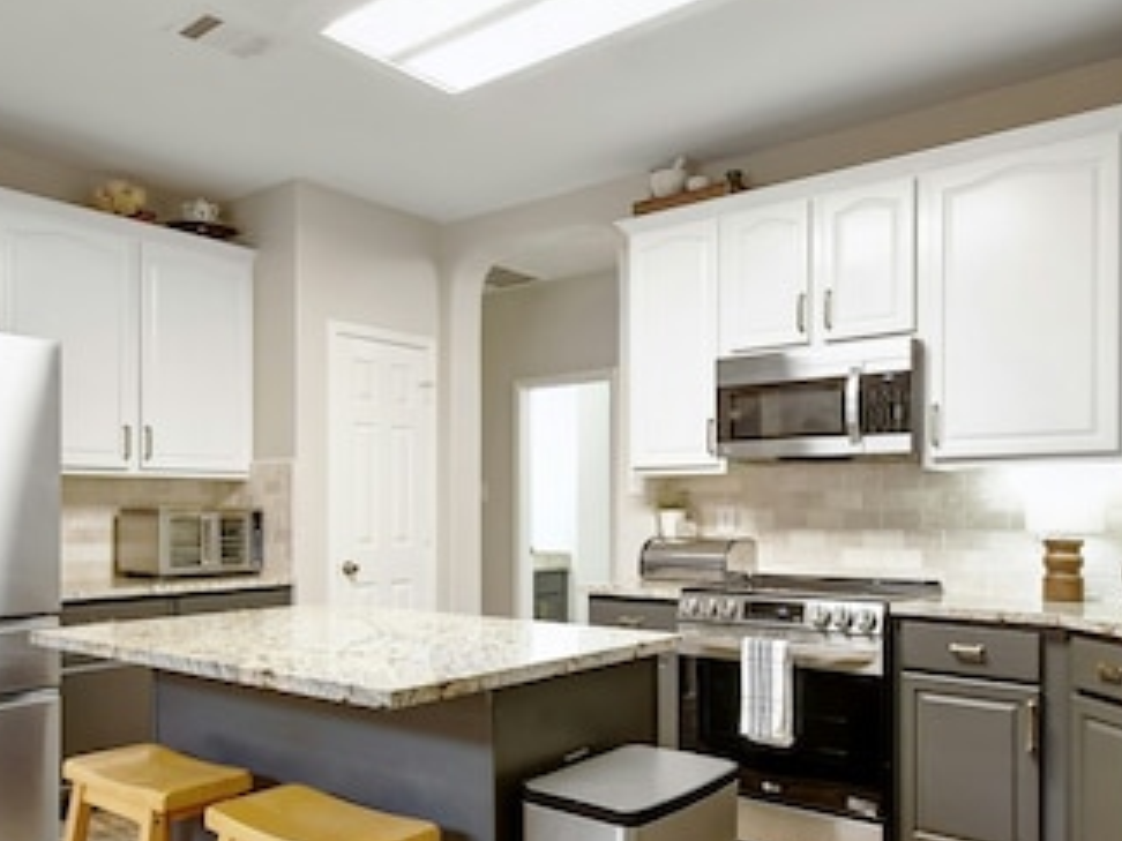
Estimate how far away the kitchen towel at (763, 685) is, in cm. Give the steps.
Edge pixels: (767, 636), (766, 746)
Real span ≈ 37.0 cm
Span in the image = √((767 - 766)² + (746 - 636)²) = 110 px
Focal length ≈ 1020 px
Depth = focal length · real span / span in the image = 1020 · 37.0 / 110 = 343.1 cm
